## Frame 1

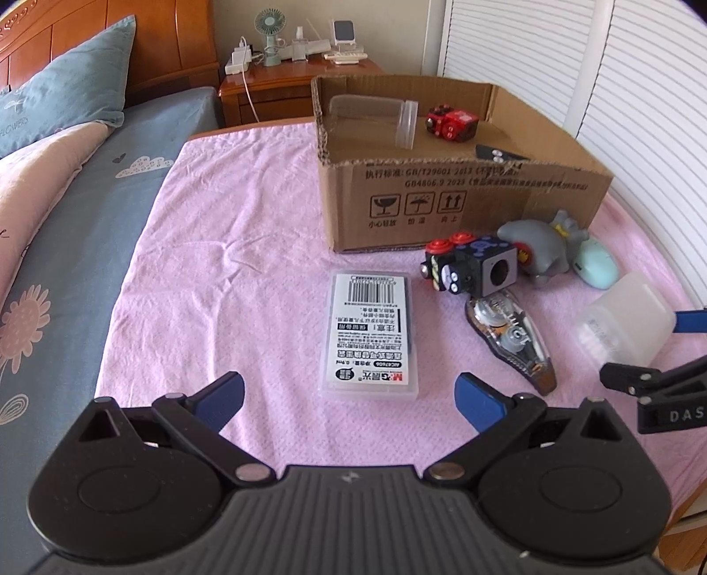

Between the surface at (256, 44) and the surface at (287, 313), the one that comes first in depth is the surface at (287, 313).
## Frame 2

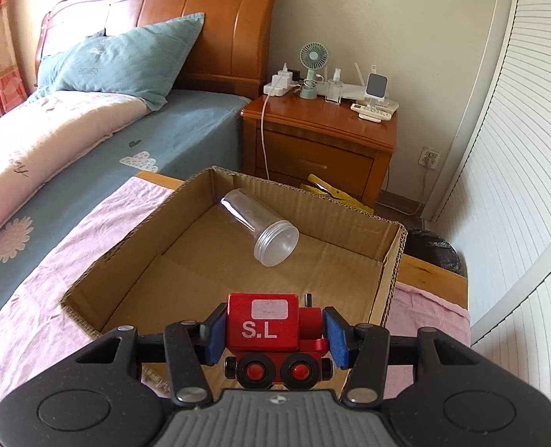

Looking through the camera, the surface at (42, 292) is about 28.3 cm away.
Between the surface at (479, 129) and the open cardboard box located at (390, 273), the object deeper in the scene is the surface at (479, 129).
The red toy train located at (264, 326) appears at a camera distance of 11.4 cm.
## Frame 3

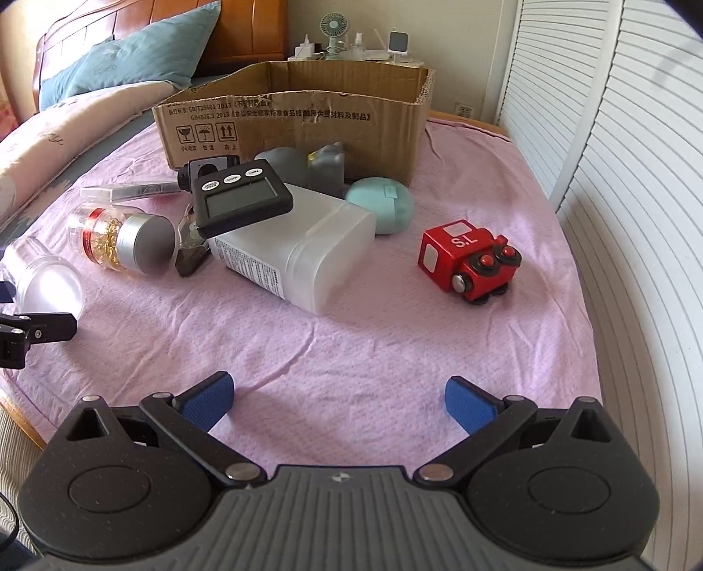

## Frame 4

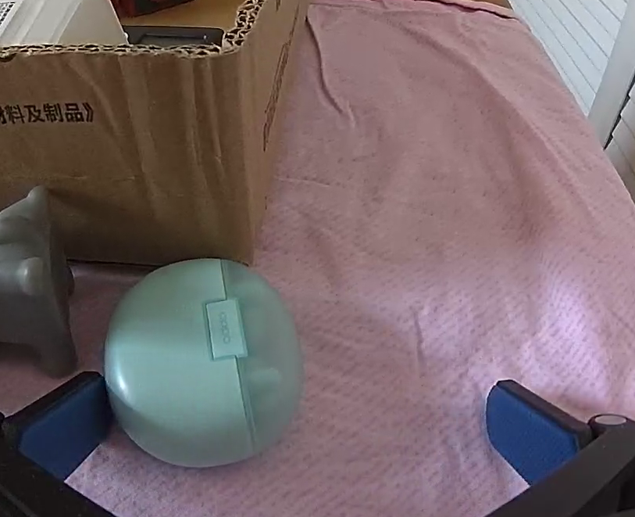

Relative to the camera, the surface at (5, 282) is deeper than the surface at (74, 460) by 2.1 cm.
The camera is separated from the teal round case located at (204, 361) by 11.8 cm.
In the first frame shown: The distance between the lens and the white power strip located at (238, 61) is 79.1 cm.
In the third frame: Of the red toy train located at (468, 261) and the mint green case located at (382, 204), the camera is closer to the red toy train.
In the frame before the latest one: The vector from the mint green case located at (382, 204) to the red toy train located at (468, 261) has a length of 7.4 cm.
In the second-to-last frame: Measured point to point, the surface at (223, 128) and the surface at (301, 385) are 23.2 cm apart.
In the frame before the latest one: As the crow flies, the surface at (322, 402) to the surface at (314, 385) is 0.9 cm.
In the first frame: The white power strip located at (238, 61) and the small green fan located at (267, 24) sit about 15.7 cm from each other.
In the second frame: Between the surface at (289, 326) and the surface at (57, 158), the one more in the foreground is the surface at (289, 326).
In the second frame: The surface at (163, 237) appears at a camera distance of 31.8 cm.
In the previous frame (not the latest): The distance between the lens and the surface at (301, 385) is 15.3 cm.
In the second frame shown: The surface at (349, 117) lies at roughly 86.8 cm from the camera.
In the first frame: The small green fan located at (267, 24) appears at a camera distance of 74.6 cm.
